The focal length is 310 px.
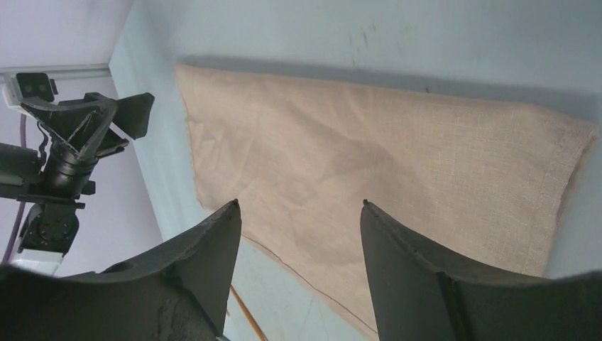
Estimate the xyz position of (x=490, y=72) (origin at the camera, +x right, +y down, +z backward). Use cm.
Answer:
(10.4, -5.5, -16.8)

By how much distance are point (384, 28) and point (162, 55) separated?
17.41 inches

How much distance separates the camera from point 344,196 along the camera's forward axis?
275mm

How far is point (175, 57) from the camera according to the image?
1.568 feet

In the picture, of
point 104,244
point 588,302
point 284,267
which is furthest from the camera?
point 104,244

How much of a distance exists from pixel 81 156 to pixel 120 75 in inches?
18.80

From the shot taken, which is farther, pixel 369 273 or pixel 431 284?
pixel 369 273

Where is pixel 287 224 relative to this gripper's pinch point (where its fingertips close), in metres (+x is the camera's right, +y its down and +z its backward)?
(-0.018, 0.046, -0.210)

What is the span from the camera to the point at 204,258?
0.091m

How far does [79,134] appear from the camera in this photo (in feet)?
1.254

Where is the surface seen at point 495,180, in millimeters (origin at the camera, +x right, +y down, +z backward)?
(113, 6, -179)

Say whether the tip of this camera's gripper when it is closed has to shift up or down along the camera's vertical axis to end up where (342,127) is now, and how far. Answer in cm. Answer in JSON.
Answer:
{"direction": "up", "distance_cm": 5.3}

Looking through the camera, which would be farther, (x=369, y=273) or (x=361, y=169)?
(x=361, y=169)

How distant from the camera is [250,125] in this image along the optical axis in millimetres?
362

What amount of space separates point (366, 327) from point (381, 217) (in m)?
0.235

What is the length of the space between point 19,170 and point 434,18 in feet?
1.689

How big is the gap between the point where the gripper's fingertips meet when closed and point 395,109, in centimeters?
10.8

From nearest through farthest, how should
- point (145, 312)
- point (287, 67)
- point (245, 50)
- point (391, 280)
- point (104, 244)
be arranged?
point (145, 312), point (391, 280), point (287, 67), point (245, 50), point (104, 244)

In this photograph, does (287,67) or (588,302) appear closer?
(588,302)

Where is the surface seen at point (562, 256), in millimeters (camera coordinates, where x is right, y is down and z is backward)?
(141, 47, -165)

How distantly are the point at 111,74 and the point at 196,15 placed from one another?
582mm

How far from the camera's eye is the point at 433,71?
0.191 meters

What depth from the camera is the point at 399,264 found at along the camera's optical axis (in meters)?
0.090

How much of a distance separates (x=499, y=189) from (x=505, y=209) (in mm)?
13

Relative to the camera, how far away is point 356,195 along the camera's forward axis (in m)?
0.265

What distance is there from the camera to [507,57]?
16.1cm

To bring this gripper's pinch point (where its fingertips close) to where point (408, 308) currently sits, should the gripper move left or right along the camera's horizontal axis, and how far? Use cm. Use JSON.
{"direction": "right", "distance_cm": 3.0}
